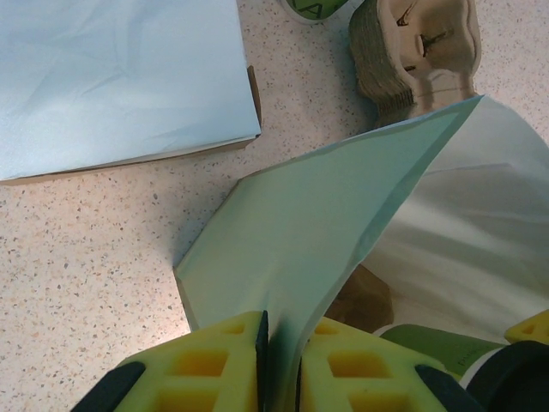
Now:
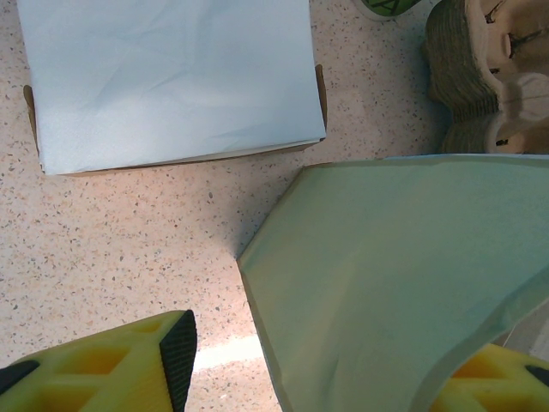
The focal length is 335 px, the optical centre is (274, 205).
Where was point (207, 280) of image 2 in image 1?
[157, 280]
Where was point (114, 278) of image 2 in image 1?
[59, 286]
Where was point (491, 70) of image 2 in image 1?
[407, 68]
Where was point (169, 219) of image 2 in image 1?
[114, 222]
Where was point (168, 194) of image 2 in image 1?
[112, 198]
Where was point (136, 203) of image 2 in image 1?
[79, 209]
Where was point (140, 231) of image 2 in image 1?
[84, 236]
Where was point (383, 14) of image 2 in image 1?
[311, 17]
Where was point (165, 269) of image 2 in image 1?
[113, 272]
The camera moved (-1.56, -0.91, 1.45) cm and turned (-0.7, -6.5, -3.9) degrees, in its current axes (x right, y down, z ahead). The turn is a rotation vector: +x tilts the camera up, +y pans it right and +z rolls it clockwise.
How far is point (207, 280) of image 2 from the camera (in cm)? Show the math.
Match in image 1: (157, 280)
Lens distortion: small
With the camera's turn undone = (157, 280) rotated by (0.7, 6.5, 3.9) degrees = (194, 267)
Parallax in x = 194 - 207 = -13 px
Pixels from centre = 194 - 274 = -80 px
Depth = (focal length · move right - pixels from centre · move ahead) / parallax = (335 · (-1.56) - (-80) · 1.45) / (-13) = (-522.6 - (-116)) / (-13) = -406.6 / (-13) = 31.3 cm
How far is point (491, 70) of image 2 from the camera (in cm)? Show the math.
Match in image 1: (407, 68)
Lens distortion: small
With the camera's turn undone = (407, 68) rotated by (0.7, 6.5, 3.9) degrees = (464, 67)
Parallax in x = 464 - 491 = -27 px
Pixels from centre = 464 - 274 = 190 px
Depth = (focal length · move right - pixels from centre · move ahead) / parallax = (335 · (-1.56) - 190 · 1.45) / (-27) = (-522.6 - 275.5) / (-27) = -798.1 / (-27) = 29.6 cm
